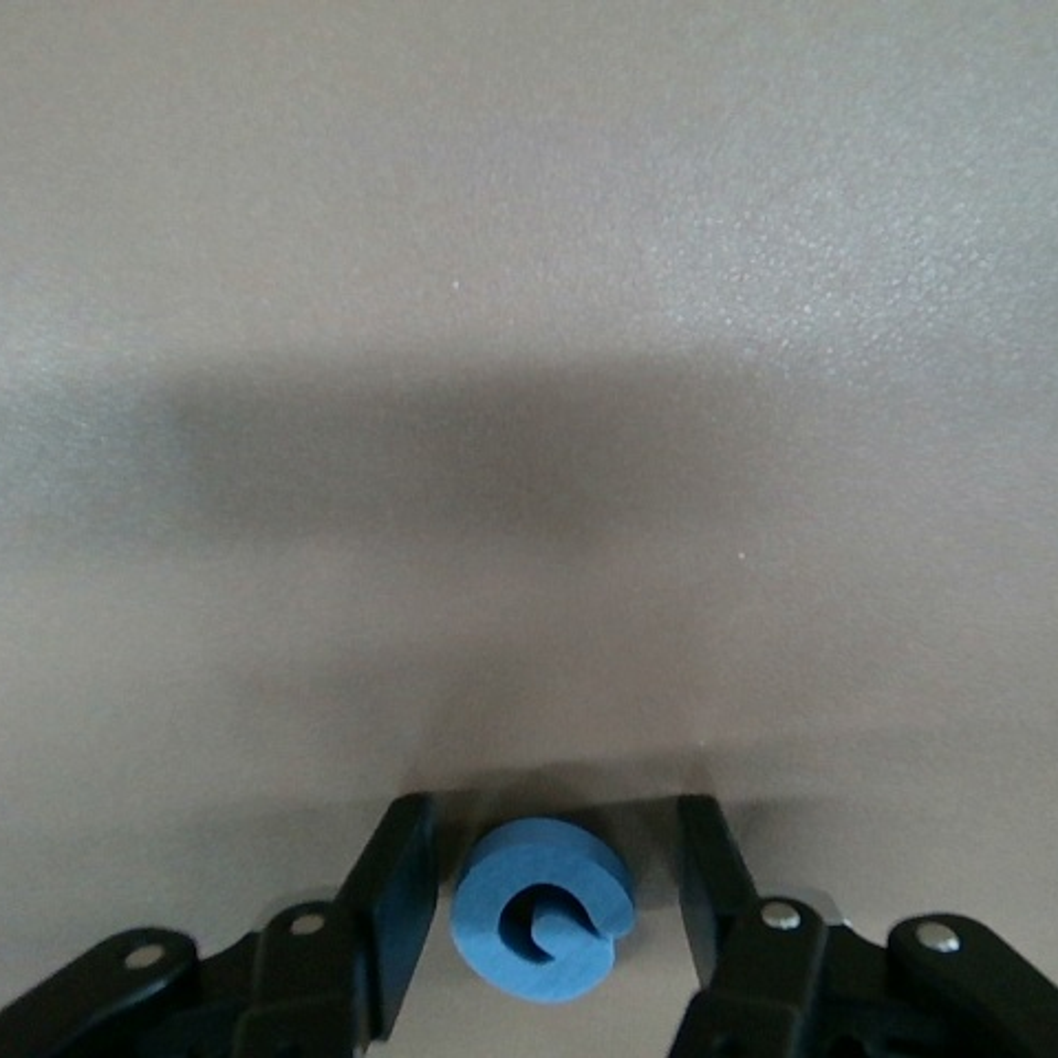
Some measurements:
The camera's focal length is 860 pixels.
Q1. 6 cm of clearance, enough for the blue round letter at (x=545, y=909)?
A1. Yep.

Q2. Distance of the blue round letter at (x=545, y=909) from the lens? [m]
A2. Somewhere near 0.150 m.

